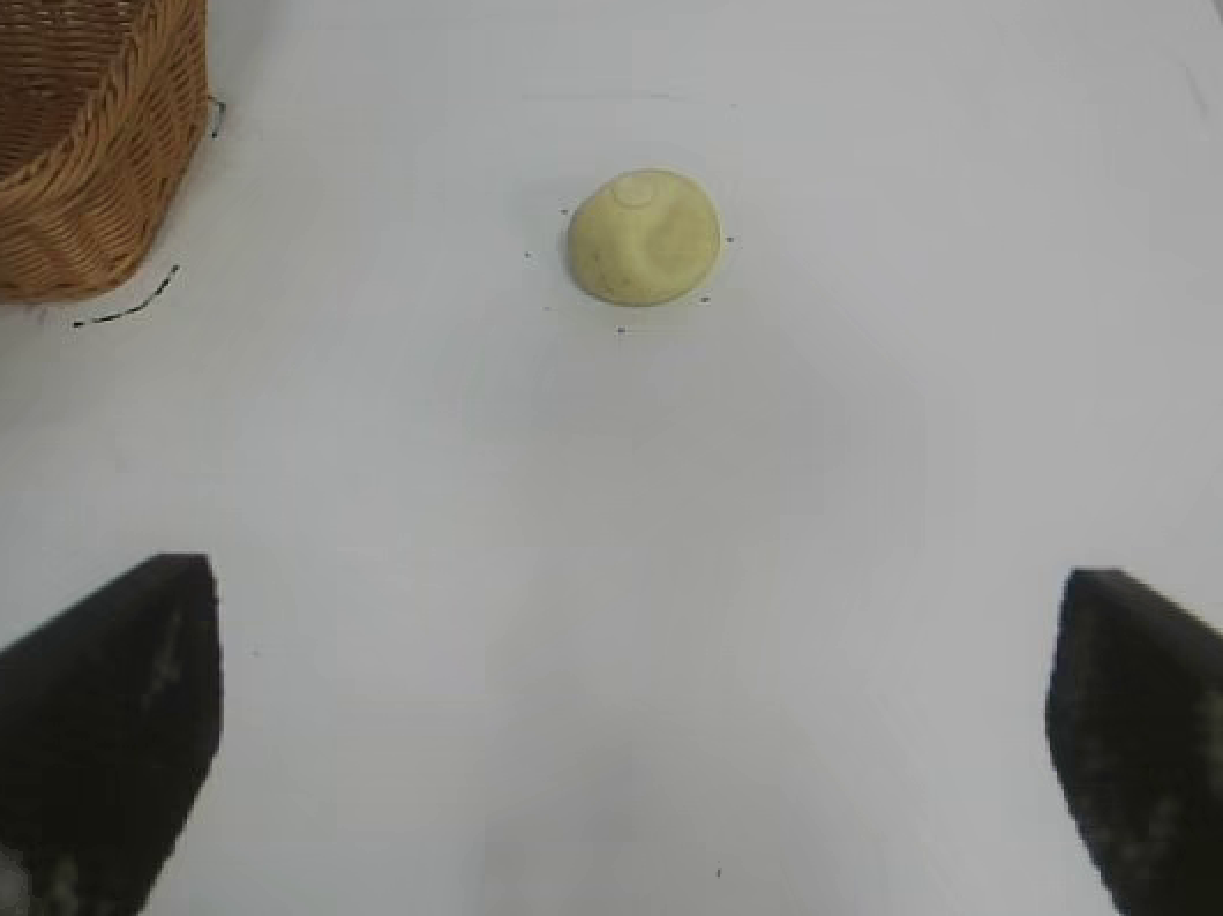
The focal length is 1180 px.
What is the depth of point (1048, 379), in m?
0.46
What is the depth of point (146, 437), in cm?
45.1
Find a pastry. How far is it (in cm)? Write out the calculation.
Position in the image: (647, 236)
Edge pixels: (566, 237), (723, 237)
Apparent size = 723 - 566 = 157 px
True size ≈ 6.7 cm
Distance from the camera = focal length × true size / apparent size = 1180 × 6.7 / 157 = 50.4 cm
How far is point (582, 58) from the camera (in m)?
0.63
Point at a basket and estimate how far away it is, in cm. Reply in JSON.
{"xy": [102, 155], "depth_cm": 46.2}
